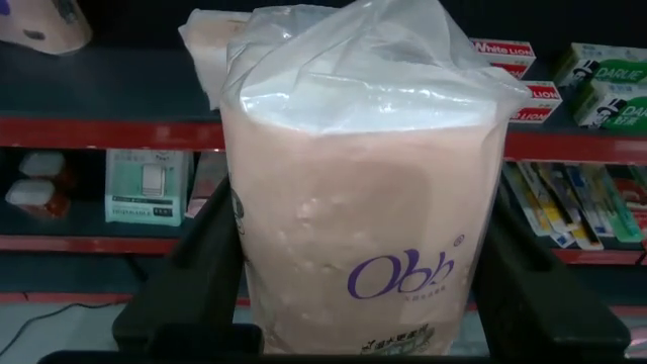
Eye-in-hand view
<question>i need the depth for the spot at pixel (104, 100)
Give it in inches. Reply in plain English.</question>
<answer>It's about 17.7 in away.</answer>
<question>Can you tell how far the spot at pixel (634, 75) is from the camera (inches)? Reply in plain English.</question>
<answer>Somewhere near 18.6 in.</answer>
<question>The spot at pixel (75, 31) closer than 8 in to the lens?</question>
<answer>no</answer>
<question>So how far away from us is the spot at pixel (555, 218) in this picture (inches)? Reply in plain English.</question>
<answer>Estimated at 32.9 in.</answer>
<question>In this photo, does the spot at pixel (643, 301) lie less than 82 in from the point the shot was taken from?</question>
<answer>yes</answer>
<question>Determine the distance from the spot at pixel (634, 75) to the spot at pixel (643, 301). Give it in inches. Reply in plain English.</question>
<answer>About 41.4 in apart.</answer>
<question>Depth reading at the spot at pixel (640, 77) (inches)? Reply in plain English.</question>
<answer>Somewhere near 18.7 in.</answer>
